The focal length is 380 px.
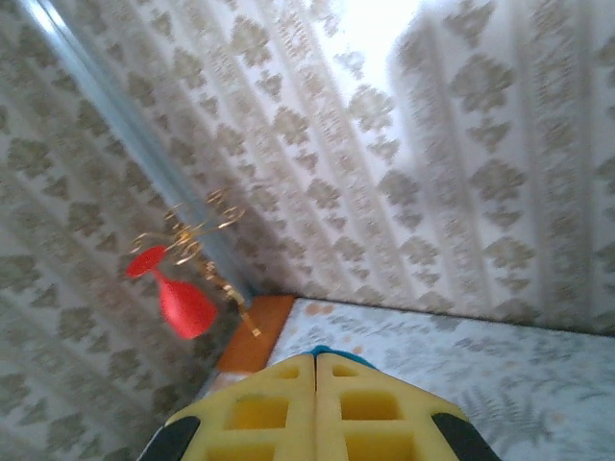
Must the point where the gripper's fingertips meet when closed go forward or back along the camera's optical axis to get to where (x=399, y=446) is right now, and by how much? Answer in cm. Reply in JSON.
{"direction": "back", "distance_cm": 3.5}

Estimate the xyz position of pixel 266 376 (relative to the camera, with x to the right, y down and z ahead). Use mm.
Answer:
(-9, 30, 78)

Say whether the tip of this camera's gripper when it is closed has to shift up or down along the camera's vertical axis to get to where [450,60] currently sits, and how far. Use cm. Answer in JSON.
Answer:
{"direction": "up", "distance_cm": 22.9}

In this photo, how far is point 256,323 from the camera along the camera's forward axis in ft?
2.952

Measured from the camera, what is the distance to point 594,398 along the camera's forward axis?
516mm

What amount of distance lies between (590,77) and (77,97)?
783 millimetres

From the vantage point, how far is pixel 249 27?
1.668ft

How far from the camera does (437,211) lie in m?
0.577

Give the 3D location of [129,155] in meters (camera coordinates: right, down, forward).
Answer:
(-0.372, -0.154, 0.766)

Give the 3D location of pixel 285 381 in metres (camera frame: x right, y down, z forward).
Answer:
(-0.005, 0.031, 0.075)

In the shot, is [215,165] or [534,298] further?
[215,165]

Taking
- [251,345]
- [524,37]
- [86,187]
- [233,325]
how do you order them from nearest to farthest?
[524,37] → [86,187] → [251,345] → [233,325]

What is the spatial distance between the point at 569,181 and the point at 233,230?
654 mm

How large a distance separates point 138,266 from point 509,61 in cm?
61.2

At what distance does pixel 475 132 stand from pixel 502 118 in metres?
0.035

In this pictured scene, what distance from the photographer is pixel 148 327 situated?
0.797 m

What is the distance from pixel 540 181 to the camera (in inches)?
18.51

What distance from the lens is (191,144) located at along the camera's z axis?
734 millimetres

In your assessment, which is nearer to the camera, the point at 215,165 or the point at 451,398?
the point at 451,398

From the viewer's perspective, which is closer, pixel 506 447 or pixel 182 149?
pixel 506 447

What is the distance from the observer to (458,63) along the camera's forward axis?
42.3 cm

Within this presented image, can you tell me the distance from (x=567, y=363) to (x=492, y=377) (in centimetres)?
11.0

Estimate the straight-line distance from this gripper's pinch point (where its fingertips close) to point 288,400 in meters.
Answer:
0.024

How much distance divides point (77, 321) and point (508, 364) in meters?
0.755

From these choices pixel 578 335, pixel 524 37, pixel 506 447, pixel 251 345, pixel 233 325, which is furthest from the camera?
pixel 233 325

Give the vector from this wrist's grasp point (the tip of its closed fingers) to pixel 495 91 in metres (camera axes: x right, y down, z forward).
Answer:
(0.210, -0.194, 0.332)

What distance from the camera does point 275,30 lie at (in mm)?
495
